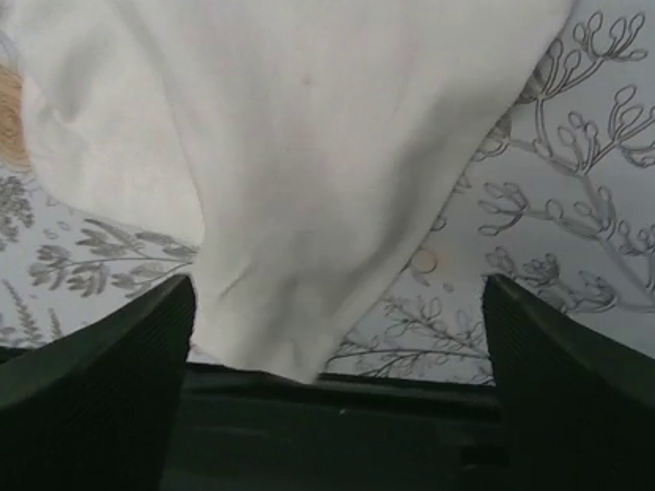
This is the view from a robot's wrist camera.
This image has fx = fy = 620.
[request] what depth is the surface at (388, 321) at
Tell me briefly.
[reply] Somewhere near 0.209 m.
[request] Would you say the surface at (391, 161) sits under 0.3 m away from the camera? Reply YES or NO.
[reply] YES
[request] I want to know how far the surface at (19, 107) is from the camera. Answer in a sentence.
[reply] It's about 0.240 m away.
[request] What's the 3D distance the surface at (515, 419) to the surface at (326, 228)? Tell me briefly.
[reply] About 0.096 m, straight-line.
